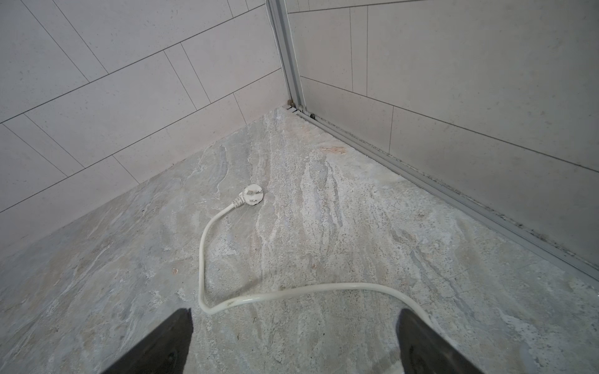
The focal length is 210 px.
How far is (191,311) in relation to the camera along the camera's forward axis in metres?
0.257

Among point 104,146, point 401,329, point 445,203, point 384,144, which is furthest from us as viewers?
point 104,146

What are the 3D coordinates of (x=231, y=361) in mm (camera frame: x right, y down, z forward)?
(-57, 149, 210)

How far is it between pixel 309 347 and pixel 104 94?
556 mm

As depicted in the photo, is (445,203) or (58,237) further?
(58,237)

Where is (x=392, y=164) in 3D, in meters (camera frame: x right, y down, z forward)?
(0.186, -0.062, 0.375)

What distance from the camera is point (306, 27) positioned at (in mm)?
432

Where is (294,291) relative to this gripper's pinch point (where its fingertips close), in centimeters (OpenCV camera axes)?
(0.8, 4.5, 14.4)

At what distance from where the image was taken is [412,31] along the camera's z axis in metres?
0.264

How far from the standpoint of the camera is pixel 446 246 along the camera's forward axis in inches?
8.80

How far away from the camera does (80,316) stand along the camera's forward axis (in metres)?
0.298

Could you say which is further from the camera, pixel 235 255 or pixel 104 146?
pixel 104 146

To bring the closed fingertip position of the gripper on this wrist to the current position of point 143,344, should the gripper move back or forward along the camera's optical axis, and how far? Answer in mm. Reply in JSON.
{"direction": "back", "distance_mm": 20}

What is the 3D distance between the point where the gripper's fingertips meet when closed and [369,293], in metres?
0.152

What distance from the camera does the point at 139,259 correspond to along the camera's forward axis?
0.339 m

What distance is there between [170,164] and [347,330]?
541 millimetres

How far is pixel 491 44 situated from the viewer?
208 millimetres

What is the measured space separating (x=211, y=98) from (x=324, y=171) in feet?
1.153

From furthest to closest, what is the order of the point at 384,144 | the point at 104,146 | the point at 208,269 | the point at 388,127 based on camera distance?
1. the point at 104,146
2. the point at 384,144
3. the point at 388,127
4. the point at 208,269

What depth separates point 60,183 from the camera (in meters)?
0.460

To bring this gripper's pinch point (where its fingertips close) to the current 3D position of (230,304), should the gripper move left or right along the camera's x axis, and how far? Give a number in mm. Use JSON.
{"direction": "left", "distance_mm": 67}

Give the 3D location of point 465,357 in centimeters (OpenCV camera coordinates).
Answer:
(14.2, 11.6, 16.7)

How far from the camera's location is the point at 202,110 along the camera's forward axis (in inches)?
20.32

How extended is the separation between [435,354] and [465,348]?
155 mm

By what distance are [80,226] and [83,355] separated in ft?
1.016

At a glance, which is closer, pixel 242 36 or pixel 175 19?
pixel 175 19

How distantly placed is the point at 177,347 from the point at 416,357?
90 mm
